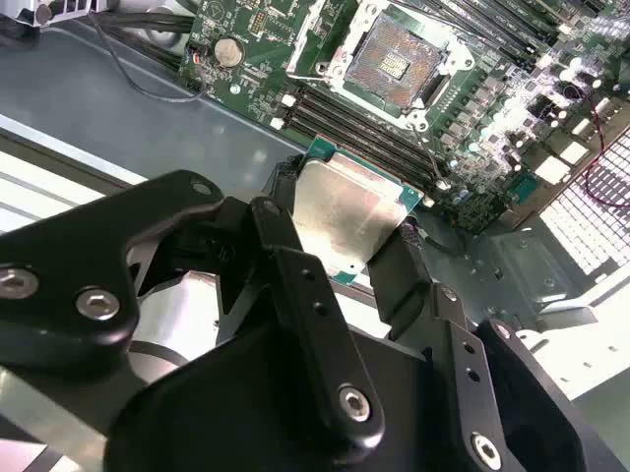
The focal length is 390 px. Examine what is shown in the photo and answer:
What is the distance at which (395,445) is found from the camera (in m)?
0.068

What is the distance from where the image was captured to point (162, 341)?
0.395 meters

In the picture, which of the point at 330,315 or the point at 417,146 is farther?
the point at 417,146

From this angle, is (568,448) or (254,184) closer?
(568,448)

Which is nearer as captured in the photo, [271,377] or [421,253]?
[271,377]

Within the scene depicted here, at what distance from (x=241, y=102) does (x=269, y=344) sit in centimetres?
27.1

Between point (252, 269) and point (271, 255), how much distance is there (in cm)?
1.1

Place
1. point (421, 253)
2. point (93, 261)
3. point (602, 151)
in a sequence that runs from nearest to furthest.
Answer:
1. point (93, 261)
2. point (421, 253)
3. point (602, 151)

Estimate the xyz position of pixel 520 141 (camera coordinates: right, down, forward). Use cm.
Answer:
(17.1, -7.6, 32.0)

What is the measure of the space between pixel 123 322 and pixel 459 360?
70 millimetres

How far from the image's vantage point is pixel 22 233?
0.221 ft

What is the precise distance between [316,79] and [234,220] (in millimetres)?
218

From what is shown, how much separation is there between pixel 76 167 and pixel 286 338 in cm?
16.0

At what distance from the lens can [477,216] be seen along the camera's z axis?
1.205ft

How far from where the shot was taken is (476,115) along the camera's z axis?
0.312 metres

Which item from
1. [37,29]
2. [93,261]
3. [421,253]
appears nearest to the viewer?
[93,261]

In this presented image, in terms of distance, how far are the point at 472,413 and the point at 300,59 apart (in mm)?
276

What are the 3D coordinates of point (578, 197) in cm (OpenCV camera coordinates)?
(20.1, -2.7, 29.3)

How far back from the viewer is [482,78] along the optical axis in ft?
0.965

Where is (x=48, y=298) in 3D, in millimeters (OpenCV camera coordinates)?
(-41, 10, 59)

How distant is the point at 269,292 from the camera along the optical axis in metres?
0.089

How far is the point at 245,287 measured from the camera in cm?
10.1

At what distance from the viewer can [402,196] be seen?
0.496 ft
